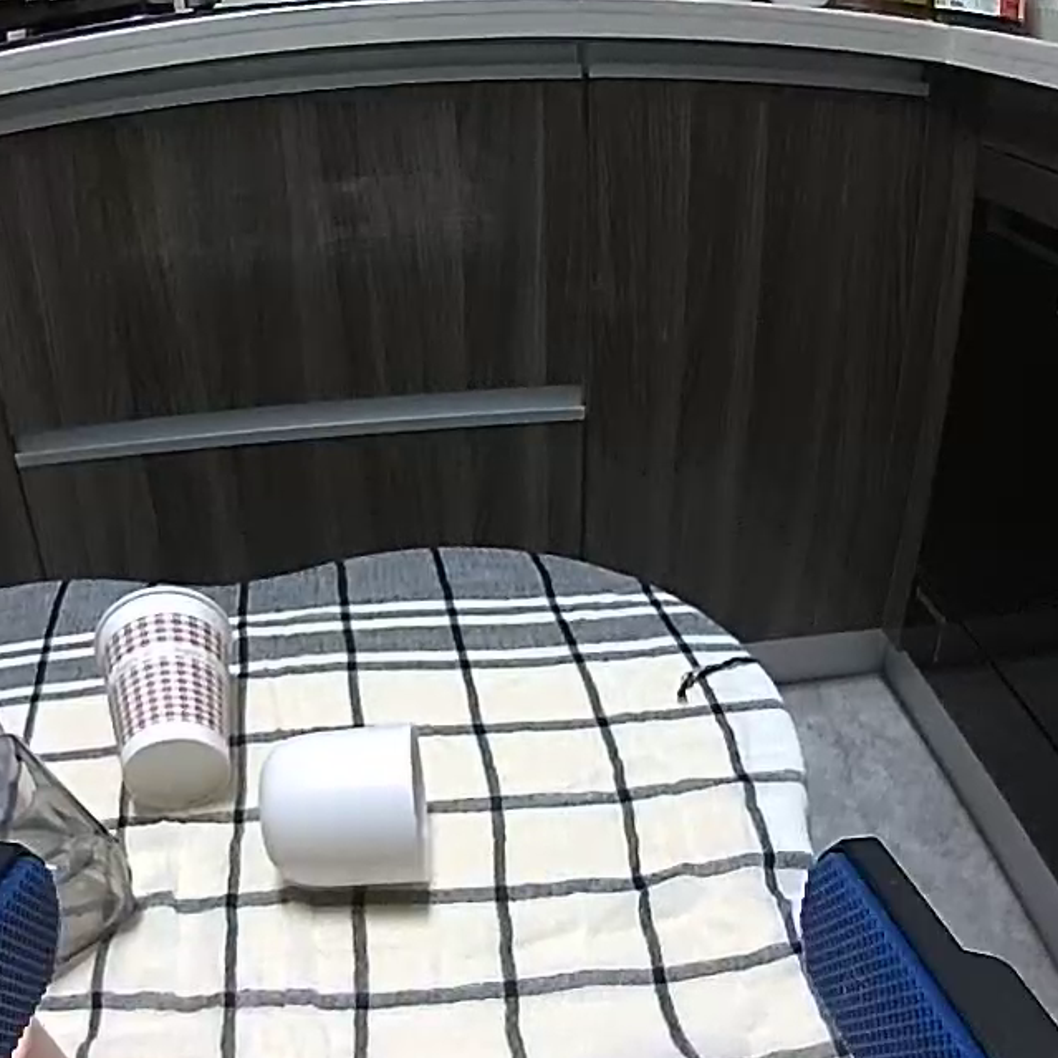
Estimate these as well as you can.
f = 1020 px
Suppose I mirror this picture across its horizontal axis. Would the white cup near (345, 805) then appear on the right or left?
left
A person facing toward the camera: which side of the patterned paper cup near (171, 689) is the white cup near (345, 805) on for them, right or left?
left
